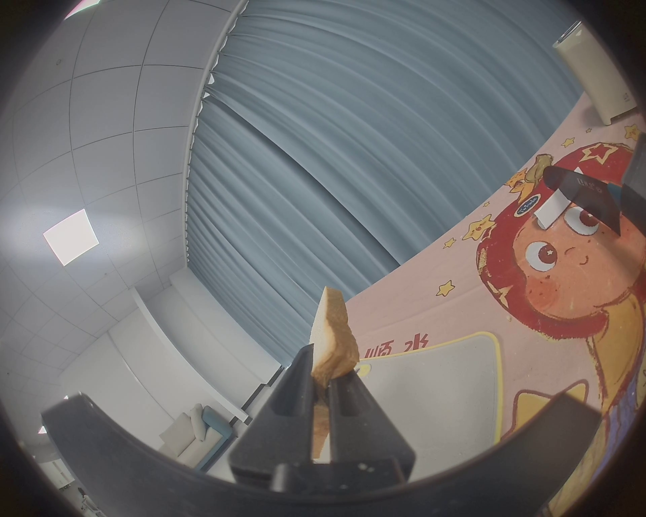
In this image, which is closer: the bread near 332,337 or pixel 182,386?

the bread near 332,337

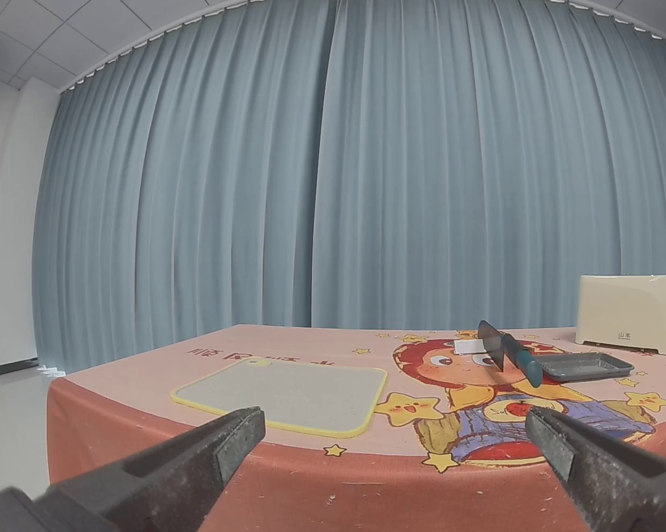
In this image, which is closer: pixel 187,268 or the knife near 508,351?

the knife near 508,351

